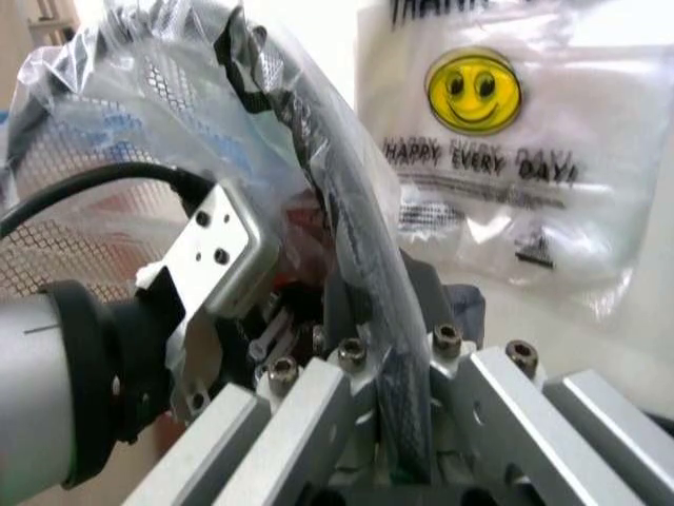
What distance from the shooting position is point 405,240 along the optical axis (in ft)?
1.540

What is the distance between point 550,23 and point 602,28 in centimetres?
4.1

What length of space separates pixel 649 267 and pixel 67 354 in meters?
0.523

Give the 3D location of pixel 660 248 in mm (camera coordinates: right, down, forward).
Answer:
(358, -5, 370)

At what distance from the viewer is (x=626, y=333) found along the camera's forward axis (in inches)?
16.35

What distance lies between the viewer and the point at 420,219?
0.461 metres

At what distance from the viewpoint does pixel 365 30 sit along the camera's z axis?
37.0 cm

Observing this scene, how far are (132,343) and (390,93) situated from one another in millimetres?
373

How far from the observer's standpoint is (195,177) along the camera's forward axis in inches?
6.38

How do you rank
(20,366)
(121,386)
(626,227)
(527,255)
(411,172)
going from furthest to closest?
1. (411,172)
2. (527,255)
3. (626,227)
4. (121,386)
5. (20,366)

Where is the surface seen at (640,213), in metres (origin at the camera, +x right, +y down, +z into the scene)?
(0.286, -0.029, 0.314)

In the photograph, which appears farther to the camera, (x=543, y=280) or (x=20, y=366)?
(x=543, y=280)

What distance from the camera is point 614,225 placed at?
32.7cm

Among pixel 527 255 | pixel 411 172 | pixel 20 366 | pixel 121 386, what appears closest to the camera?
pixel 20 366

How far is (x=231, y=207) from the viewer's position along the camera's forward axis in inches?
6.19

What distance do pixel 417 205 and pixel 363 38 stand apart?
0.174 meters

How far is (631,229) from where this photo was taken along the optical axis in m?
0.320

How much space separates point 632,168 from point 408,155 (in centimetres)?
23.1

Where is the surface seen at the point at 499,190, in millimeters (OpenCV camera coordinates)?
(191, -56, 391)

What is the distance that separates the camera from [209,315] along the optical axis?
0.169m

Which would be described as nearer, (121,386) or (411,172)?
(121,386)

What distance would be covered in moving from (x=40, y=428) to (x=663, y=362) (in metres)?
0.581

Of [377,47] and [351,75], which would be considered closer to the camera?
[377,47]
